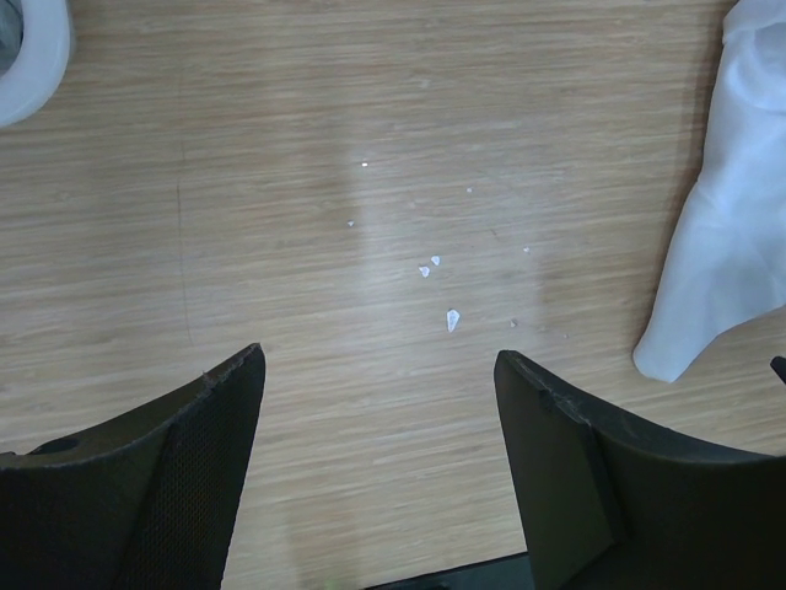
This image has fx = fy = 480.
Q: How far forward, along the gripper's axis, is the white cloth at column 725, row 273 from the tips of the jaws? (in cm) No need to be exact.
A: 17 centimetres
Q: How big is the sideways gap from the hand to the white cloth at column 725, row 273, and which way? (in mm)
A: 264 millimetres right
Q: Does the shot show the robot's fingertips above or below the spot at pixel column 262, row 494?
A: above
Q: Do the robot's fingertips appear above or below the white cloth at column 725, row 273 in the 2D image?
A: below
